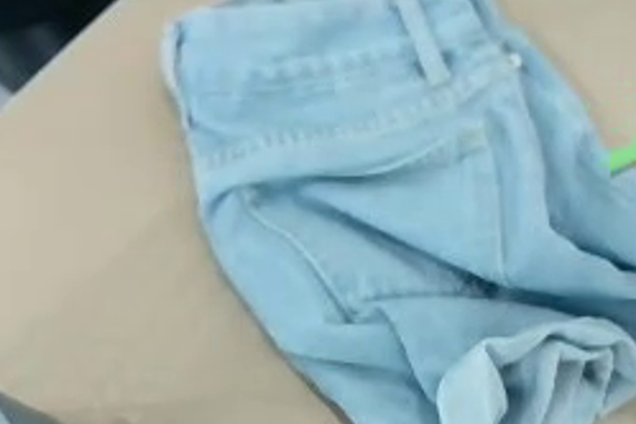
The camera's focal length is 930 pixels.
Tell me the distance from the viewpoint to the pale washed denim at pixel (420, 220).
0.440m
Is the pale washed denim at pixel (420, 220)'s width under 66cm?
yes
